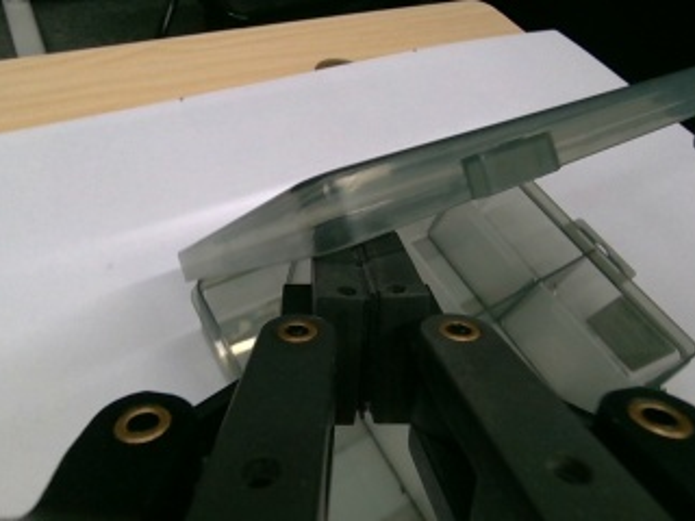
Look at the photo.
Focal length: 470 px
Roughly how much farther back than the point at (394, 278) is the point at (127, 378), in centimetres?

Around 11.2 cm

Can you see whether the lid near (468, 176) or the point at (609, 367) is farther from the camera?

The point at (609, 367)

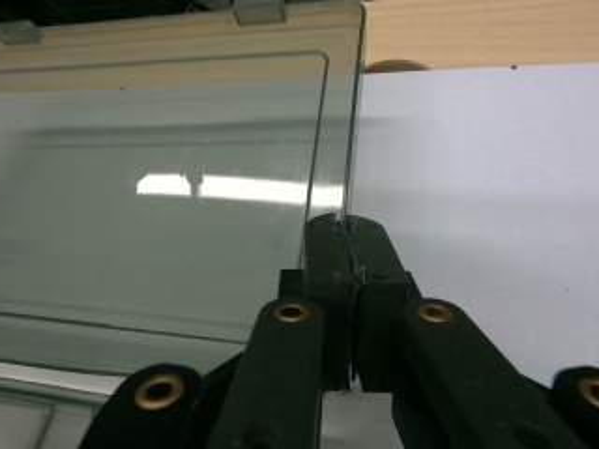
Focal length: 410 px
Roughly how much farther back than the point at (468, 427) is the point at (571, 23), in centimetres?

Around 16.5 cm

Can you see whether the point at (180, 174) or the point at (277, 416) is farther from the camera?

The point at (180, 174)

